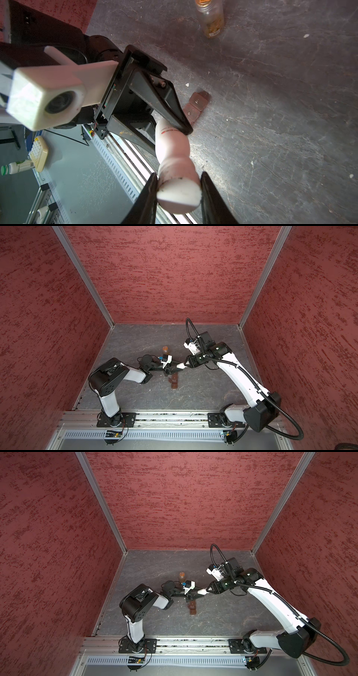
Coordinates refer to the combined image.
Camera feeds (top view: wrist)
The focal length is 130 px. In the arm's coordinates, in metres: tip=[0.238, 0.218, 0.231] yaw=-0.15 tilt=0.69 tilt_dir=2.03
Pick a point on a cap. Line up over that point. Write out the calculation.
Cap: at (179, 195)
Where the gripper would land: (175, 180)
Offset right in the image ≈ 0.008 m
Offset up in the image ≈ -0.003 m
Image right, in the arm's axes = (cos(yaw), sin(yaw)) = (cos(-0.15), sin(-0.15)) = (0.989, -0.149)
Image up, in the arm's axes = (-sin(yaw), cos(yaw)) = (0.149, 0.989)
Move = offset right × image right + offset up × image up = 0.008 × (0.989, -0.149) + (-0.003) × (0.149, 0.989) = (0.007, -0.004) m
Target = tip + move = (0.238, 0.218) + (0.007, -0.004) = (0.245, 0.214) m
Length of the move = √(0.007² + (-0.004)²) = 0.008 m
Lined up before the move (within 0.02 m)? 0.008 < 0.02, so yes
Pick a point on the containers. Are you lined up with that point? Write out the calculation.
Containers: at (198, 105)
Where the gripper would land: (175, 180)
Offset right in the image ≈ -0.035 m (measured in the arm's xy plane; from this camera angle, the point appears right of the landing spot)
Offset up in the image ≈ 0.075 m
Image right, in the arm's axes = (cos(yaw), sin(yaw)) = (cos(-0.15), sin(-0.15)) = (0.989, -0.149)
Image up, in the arm's axes = (-sin(yaw), cos(yaw)) = (0.149, 0.989)
Move = offset right × image right + offset up × image up = -0.035 × (0.989, -0.149) + 0.075 × (0.149, 0.989) = (-0.023, 0.079) m
Target = tip + move = (0.238, 0.218) + (-0.023, 0.079) = (0.215, 0.297) m
Length of the move = √((-0.023)² + 0.079²) = 0.082 m
Lined up (within 0.02 m)? 0.082 ≥ 0.02, so no
